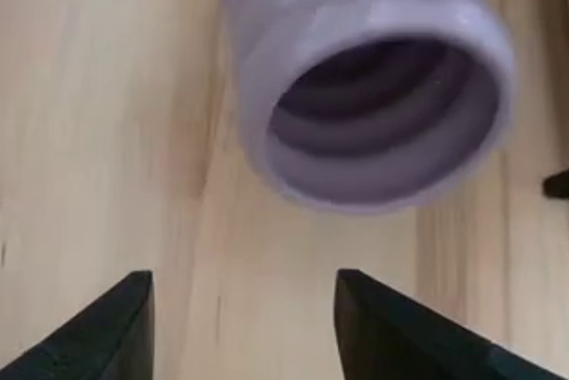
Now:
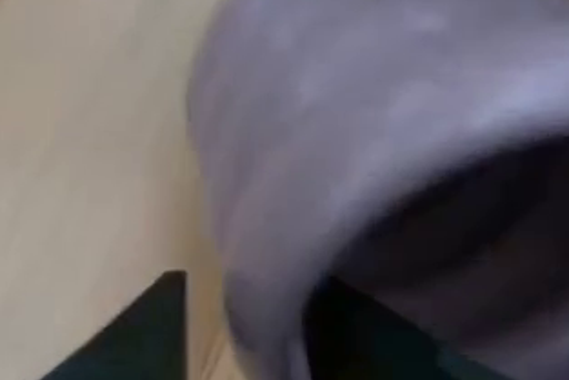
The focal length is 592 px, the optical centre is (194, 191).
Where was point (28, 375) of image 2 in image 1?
[100, 172]
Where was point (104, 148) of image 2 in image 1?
[103, 23]
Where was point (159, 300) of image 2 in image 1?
on the gripper
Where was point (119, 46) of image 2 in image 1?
out of view
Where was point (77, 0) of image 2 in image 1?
out of view
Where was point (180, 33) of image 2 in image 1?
out of view
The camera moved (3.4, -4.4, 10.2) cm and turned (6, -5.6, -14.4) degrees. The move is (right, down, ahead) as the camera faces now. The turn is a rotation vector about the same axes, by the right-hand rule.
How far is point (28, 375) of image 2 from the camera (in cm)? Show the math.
In image 1: (100, 172)
Lens distortion: small
Corrected for the turn = (100, 172) rotated by (-6, 5.6, 14.4) degrees = (158, 218)
Shift in y = 218 - 375 = -157 px
Pixels from centre = 218 - 191 = 27 px
Depth = (focal length * move down - pixels from centre * move ahead) / shift = (592 * (-4.4) - 27 * 10.2) / (-157) = (-2604.8 - 275.4) / (-157) = -2880.2 / (-157) = 18.3 cm
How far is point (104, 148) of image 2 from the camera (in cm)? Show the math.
In image 1: (103, 23)
Lens distortion: small
Corrected for the turn = (103, 23) rotated by (-6, 5.6, 14.4) degrees = (198, 79)
Shift in x = 198 - 104 = 94 px
Pixels from centre = 198 - 194 = 4 px
Depth = (focal length * move right - pixels from centre * move ahead) / shift = (592 * 3.4 - 4 * 10.2) / 94 = (2012.8 - 40.8) / 94 = 1972 / 94 = 21.0 cm
